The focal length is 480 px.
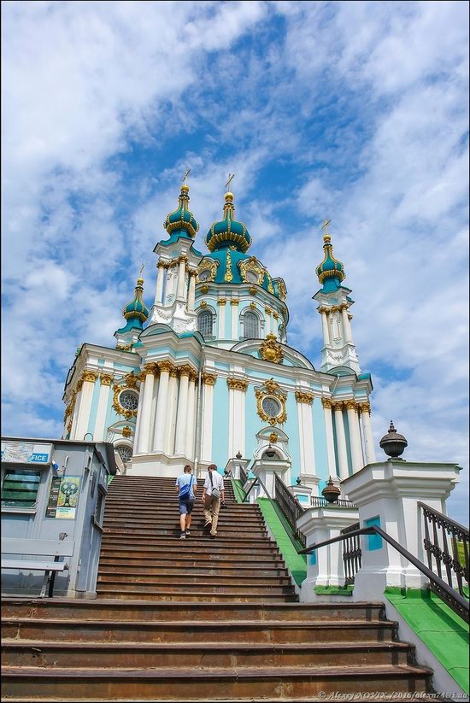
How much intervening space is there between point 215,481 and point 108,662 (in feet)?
20.2

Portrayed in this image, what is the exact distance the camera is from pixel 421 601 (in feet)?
17.0

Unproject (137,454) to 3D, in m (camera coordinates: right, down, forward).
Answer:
(-4.84, 5.08, 23.95)

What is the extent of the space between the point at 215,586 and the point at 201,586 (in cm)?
23

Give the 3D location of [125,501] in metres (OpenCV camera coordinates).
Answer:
(-2.96, 4.05, 13.04)

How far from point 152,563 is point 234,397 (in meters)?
18.9

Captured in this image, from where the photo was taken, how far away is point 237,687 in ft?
13.3

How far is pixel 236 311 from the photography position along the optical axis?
111ft

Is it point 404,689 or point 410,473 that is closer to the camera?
point 404,689

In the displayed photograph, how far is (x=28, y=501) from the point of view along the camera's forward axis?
639 cm

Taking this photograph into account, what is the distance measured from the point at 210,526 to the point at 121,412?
18585 mm

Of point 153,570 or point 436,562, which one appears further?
point 153,570

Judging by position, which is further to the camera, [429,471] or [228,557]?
[228,557]

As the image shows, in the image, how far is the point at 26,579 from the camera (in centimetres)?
605

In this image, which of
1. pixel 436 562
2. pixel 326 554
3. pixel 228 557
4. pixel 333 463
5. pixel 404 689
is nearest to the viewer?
pixel 404 689

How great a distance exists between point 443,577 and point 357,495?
1.38 meters

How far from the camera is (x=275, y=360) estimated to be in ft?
101

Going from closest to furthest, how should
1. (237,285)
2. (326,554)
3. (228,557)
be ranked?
(326,554) < (228,557) < (237,285)

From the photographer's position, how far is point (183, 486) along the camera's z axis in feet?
33.4

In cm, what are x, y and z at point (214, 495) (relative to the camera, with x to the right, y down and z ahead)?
(-43, 308, 1038)

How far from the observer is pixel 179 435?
24.8 m

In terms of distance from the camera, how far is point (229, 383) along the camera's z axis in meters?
27.7

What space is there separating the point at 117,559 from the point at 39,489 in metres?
3.08
